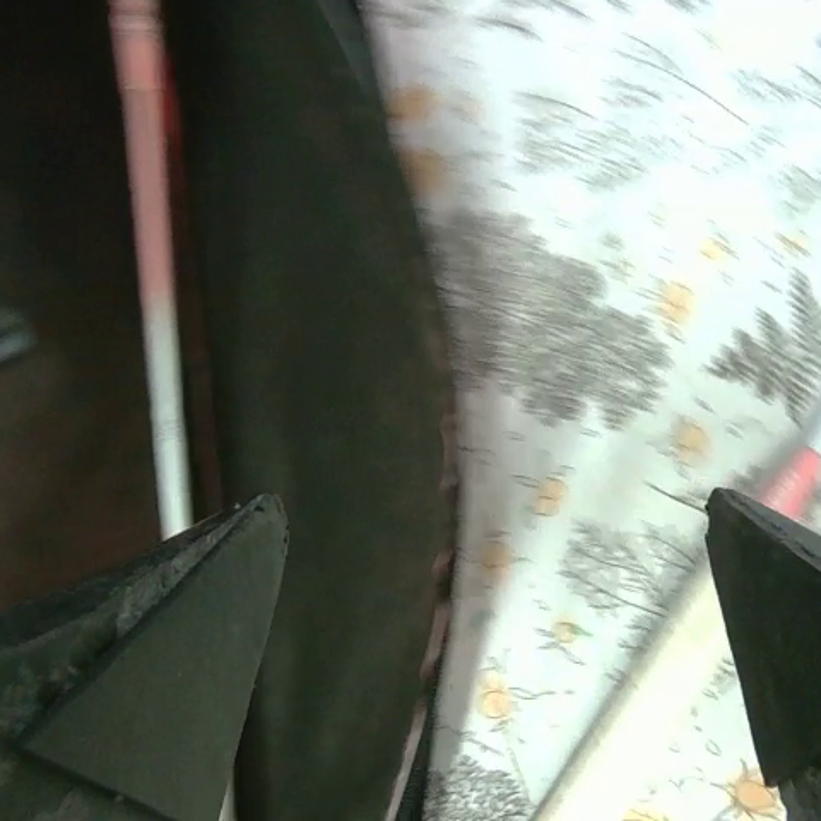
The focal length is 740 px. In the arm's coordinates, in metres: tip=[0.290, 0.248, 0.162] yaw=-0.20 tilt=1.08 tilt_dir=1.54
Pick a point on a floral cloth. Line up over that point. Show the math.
Floral cloth: at (685, 158)
Where the gripper would land: (621, 532)
Error right in the image ≈ 0.032 m
Error up in the image ≈ 0.159 m
Image right, in the arm's axes = (cos(yaw), sin(yaw)) = (cos(-0.20), sin(-0.20)) = (0.980, -0.199)
Image up, in the arm's axes = (-sin(yaw), cos(yaw)) = (0.199, 0.980)
Move = error right × image right + error up × image up = 0.032 × (0.980, -0.199) + 0.159 × (0.199, 0.980) = (0.063, 0.149) m
Target = tip + move = (0.290, 0.248) + (0.063, 0.149) = (0.353, 0.397) m
Length of the move = √(0.063² + 0.149²) = 0.162 m
Already lined up (within 0.02 m)? 0.162 ≥ 0.02, so no
